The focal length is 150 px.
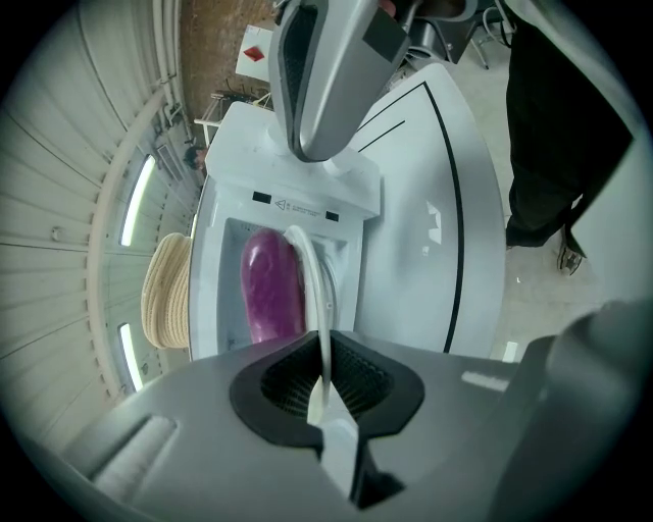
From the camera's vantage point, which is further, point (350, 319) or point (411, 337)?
point (350, 319)

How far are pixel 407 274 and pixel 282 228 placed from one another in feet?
0.589

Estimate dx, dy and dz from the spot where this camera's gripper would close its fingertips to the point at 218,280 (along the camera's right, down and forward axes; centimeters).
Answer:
(-12.3, -3.1, 3.5)

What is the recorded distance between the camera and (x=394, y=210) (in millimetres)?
230

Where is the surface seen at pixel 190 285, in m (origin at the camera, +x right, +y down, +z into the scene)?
(-0.140, 0.027, 0.128)

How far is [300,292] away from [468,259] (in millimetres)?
183

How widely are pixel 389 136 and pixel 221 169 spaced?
29.7 cm

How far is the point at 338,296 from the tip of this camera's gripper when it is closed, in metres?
0.130

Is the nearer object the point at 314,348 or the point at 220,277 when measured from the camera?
the point at 314,348

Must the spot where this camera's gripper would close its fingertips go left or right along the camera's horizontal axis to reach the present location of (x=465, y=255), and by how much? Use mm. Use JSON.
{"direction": "right", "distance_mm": 150}

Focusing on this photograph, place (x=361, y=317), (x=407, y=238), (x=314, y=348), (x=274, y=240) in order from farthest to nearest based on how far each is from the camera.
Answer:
(x=361, y=317)
(x=407, y=238)
(x=274, y=240)
(x=314, y=348)

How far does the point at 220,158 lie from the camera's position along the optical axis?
4.62 inches

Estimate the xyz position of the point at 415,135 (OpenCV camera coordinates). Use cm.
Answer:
(14.9, -20.7, 19.2)

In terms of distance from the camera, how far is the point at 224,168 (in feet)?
0.403

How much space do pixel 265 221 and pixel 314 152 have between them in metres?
0.122

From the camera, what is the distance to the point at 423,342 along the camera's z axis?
0.166 metres

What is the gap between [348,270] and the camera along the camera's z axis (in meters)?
0.240

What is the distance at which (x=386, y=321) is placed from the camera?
0.221 m

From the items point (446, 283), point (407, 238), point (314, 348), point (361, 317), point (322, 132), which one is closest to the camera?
point (322, 132)

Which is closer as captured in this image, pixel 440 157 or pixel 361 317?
pixel 440 157

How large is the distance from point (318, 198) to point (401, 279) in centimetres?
16.2

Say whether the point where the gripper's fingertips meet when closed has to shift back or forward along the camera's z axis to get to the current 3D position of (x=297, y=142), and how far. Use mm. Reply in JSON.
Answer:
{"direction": "back", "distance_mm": 47}

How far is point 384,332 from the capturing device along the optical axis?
0.221 meters

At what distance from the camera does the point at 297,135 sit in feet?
0.202

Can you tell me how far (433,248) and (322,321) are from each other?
0.167 m

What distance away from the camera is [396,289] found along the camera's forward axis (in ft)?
0.705

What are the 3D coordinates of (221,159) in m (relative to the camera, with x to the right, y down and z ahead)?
(-0.102, -0.098, 0.118)
